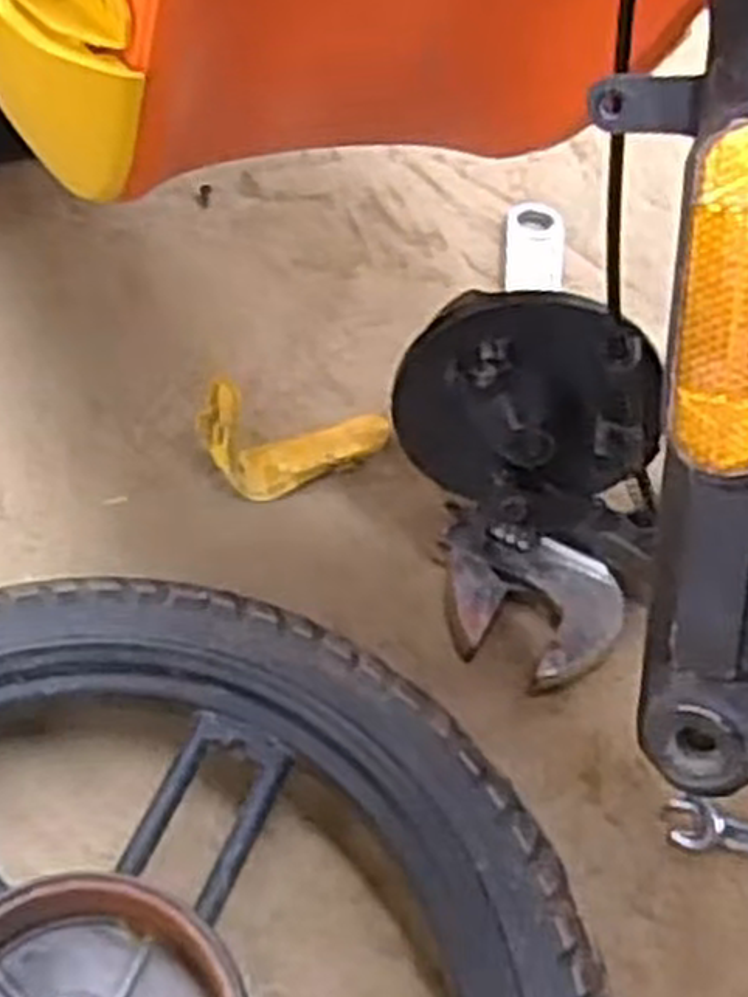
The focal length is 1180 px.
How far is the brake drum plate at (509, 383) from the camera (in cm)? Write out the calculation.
Endpoints: (391, 395), (662, 395)
Physical size ≈ 12.8 cm
Apparent size = 662 - 391 = 271 px
Depth = focal length * physical size / apparent size = 1180 * 12.8 / 271 = 55.7 cm
